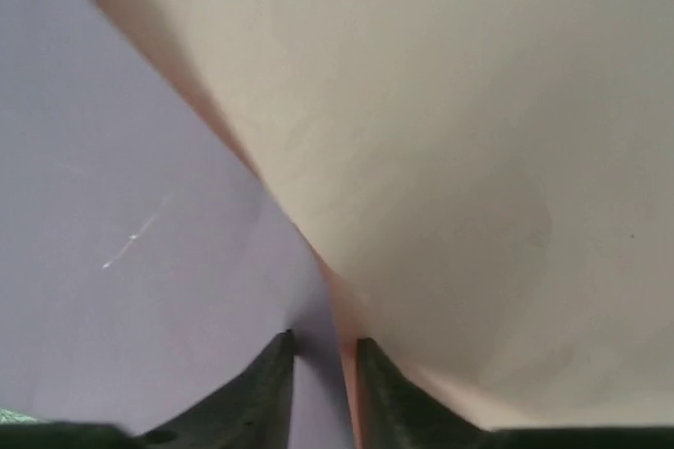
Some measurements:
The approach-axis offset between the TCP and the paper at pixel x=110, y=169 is 2.7 cm.
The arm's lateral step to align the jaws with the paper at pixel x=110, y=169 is 5.7 cm left.
